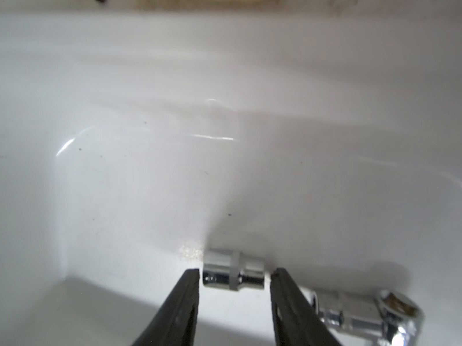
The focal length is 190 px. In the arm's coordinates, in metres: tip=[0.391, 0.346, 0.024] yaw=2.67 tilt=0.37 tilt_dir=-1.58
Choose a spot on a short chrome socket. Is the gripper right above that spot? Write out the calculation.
Short chrome socket: at (233, 274)
Where the gripper would land: (230, 282)
Error right in the picture: about 0.002 m
Error up in the picture: about 0.007 m
Picture right, in the arm's axes = (cos(yaw), sin(yaw)) = (cos(2.67), sin(2.67)) = (-0.891, 0.454)
Picture up, in the arm's axes = (-sin(yaw), cos(yaw)) = (-0.454, -0.891)
Move = error right * picture right + error up * picture up = 0.002 * (-0.891, 0.454) + 0.007 * (-0.454, -0.891) = (-0.005, -0.005) m
Target = tip + move = (0.391, 0.346) + (-0.005, -0.005) = (0.386, 0.341) m
Distance to move = sqrt((-0.005)^2 + (-0.005)^2) = 0.007 m
Lined up (within 0.02 m)? 0.007 < 0.02, so yes
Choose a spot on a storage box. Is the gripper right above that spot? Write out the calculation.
Storage box: at (131, 194)
Where the gripper would land: (230, 282)
Error right in the picture: about -0.057 m
Error up in the picture: about 0.036 m
Picture right, in the arm's axes = (cos(yaw), sin(yaw)) = (cos(2.67), sin(2.67)) = (-0.891, 0.454)
Picture up, in the arm's axes = (-sin(yaw), cos(yaw)) = (-0.454, -0.891)
Move = error right * picture right + error up * picture up = -0.057 * (-0.891, 0.454) + 0.036 * (-0.454, -0.891) = (0.034, -0.058) m
Target = tip + move = (0.391, 0.346) + (0.034, -0.058) = (0.425, 0.288) m
Distance to move = sqrt(0.034^2 + (-0.058)^2) = 0.067 m
Lined up (within 0.02 m)? 0.067 >= 0.02, so no
